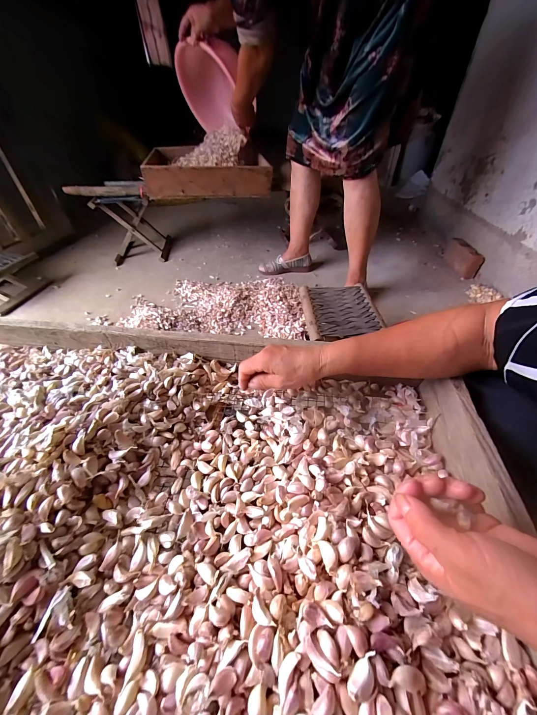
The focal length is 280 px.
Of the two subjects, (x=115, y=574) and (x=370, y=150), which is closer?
(x=115, y=574)

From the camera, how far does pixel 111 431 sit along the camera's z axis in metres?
0.327

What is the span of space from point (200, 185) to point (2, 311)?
95.8cm

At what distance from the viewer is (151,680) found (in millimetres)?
204

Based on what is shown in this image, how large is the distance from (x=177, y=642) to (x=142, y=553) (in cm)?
7.9

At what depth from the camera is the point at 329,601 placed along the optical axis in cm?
21.5

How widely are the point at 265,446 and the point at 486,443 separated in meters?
0.237

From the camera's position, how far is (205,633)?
0.711ft

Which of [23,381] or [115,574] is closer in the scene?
[115,574]

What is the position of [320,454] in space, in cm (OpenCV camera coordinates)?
(6.2, 11.6, 32.9)

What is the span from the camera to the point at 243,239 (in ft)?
5.780

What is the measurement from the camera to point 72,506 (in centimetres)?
27.7

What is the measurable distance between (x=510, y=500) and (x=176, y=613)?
30.5 centimetres

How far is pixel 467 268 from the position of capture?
137.9cm

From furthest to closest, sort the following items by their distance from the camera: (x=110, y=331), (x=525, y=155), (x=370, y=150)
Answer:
(x=525, y=155) > (x=370, y=150) > (x=110, y=331)

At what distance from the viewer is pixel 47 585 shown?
0.785ft

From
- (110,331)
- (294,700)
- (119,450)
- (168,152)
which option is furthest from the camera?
(168,152)

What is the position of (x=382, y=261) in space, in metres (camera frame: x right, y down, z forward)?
(0.613, -0.518, 1.484)

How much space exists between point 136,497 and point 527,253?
4.925 feet

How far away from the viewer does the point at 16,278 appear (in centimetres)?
126.5

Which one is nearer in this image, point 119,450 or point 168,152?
point 119,450

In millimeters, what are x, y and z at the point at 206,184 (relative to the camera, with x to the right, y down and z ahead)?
(-259, -721, 1151)

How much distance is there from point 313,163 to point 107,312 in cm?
97.5
